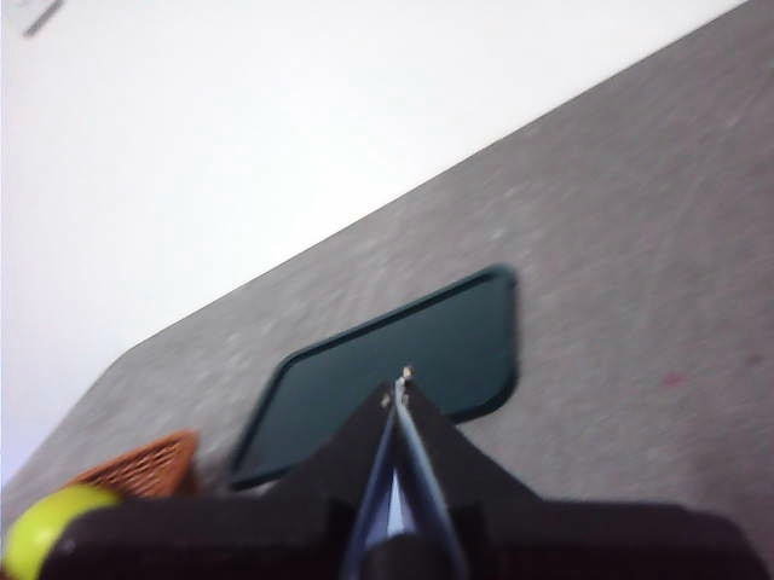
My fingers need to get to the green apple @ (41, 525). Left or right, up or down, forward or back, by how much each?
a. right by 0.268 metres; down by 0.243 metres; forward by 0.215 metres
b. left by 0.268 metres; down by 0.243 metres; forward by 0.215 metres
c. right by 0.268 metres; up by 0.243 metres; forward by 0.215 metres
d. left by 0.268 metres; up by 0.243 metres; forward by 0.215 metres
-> b
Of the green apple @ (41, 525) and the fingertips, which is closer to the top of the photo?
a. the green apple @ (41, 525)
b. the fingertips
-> b
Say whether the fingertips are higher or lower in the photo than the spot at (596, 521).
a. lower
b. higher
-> b
